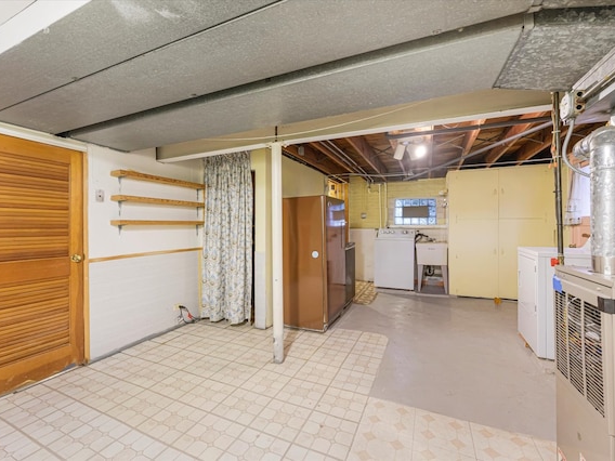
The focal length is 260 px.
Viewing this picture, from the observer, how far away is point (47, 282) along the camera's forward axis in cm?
230

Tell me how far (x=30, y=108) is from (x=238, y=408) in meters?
2.60

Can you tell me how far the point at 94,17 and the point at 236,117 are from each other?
102 cm

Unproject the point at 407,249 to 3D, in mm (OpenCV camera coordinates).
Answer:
(1955, 374, 5267)

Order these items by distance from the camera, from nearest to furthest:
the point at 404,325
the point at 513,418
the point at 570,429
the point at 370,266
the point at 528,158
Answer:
the point at 570,429 < the point at 513,418 < the point at 404,325 < the point at 528,158 < the point at 370,266

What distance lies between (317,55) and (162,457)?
2.35 m

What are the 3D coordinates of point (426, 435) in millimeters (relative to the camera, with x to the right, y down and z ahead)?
(739, 1287, 1682)

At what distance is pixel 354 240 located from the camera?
6.47m

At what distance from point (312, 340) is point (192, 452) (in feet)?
5.70

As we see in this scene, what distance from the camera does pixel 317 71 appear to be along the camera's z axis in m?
1.45

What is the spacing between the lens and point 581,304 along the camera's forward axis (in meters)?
1.15

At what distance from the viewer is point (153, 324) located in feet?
10.3

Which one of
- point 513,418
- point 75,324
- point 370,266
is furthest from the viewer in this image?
point 370,266

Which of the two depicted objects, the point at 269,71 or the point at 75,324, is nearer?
the point at 269,71

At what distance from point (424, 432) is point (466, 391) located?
0.67 m

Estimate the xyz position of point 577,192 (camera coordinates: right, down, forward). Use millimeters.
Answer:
(3694, -526, 3745)

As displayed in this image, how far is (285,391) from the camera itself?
2.13 m

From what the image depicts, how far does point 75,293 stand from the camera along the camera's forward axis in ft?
8.12

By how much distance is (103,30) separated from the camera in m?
1.11

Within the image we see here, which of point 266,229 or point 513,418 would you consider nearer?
point 513,418

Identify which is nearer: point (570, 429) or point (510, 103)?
point (570, 429)

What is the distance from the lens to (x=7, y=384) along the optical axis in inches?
81.3

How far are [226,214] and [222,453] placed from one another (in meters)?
2.60
